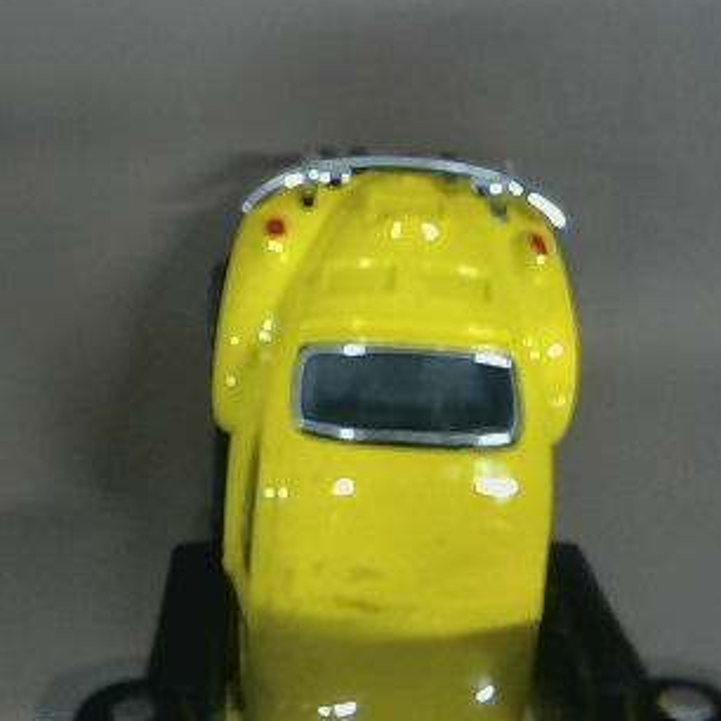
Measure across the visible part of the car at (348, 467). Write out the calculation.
Physical span ≈ 4.0 cm
Edge pixels: (227, 467), (550, 467)
Apparent span = 550 − 227 = 323 px
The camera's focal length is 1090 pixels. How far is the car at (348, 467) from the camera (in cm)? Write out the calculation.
Distance = focal length × physical span ÷ apparent span = 1090 × 4.0 ÷ 323 = 13.5 cm
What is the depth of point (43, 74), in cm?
14.8
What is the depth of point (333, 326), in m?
0.131
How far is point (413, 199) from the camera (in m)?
0.139
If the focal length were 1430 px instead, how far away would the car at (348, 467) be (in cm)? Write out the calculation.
Distance = focal length × physical span ÷ apparent span = 1430 × 4.0 ÷ 323 = 17.7 cm
